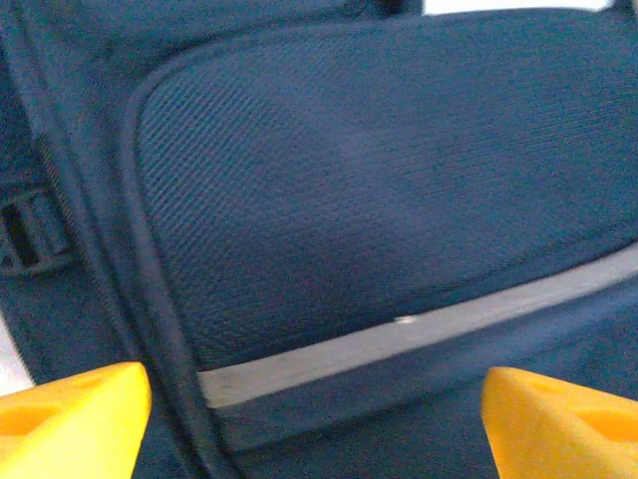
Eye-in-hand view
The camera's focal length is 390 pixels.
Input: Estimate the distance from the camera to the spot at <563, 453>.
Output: 6.5cm
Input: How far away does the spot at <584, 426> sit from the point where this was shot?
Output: 6.4cm
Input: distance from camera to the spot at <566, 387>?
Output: 7.9cm
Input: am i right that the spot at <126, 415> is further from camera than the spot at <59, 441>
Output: Yes
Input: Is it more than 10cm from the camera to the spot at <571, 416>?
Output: No
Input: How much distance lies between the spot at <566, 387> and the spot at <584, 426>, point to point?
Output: 1.6cm
